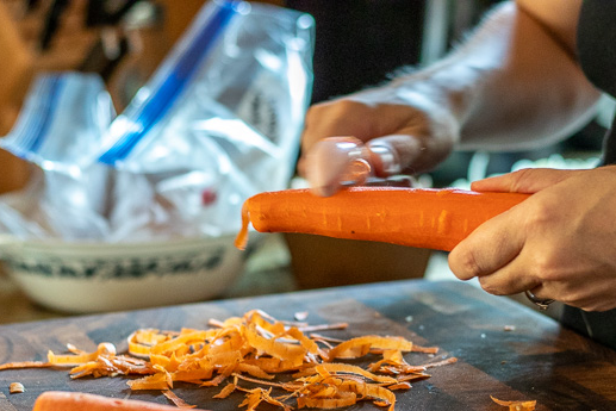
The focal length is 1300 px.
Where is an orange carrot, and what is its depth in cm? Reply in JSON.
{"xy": [378, 215], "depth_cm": 71.3}
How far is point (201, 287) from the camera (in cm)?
102.2
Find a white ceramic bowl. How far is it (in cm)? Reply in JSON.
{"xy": [120, 273], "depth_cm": 97.7}
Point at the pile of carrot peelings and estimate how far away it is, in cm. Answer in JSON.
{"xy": [263, 363], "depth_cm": 72.9}
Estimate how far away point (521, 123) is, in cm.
89.8
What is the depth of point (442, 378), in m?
0.717
